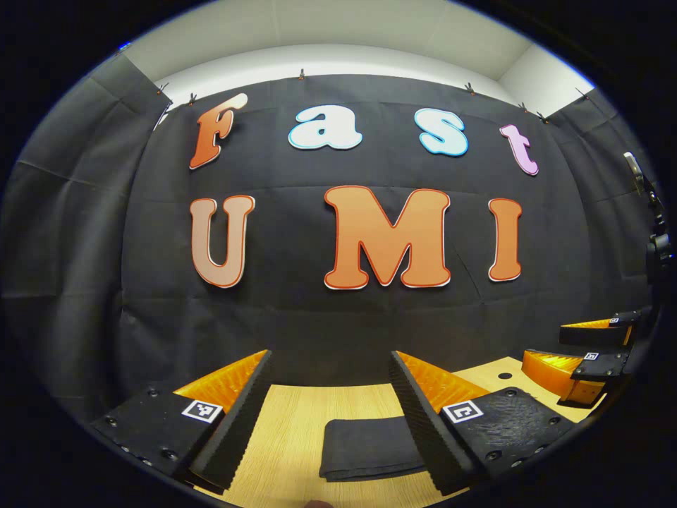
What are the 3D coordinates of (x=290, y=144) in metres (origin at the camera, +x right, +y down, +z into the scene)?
(-0.101, -0.268, 0.429)

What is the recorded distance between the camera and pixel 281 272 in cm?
44.2

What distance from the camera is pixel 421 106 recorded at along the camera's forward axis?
40.4cm

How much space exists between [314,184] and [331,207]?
0.214 feet

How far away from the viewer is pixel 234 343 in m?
0.49

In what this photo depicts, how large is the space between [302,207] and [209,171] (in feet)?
0.92

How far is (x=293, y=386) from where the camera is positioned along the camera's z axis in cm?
48.8

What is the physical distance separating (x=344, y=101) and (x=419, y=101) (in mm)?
185

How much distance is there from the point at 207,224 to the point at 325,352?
1.385 ft

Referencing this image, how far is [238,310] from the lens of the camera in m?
0.47

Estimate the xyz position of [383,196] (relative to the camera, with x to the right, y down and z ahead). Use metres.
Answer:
(0.087, -0.126, 0.417)

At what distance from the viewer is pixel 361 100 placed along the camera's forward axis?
1.352 feet

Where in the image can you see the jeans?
[371,445]

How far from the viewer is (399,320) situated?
42.1cm

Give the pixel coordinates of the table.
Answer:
(297,430)

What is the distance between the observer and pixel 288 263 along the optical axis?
0.44 meters
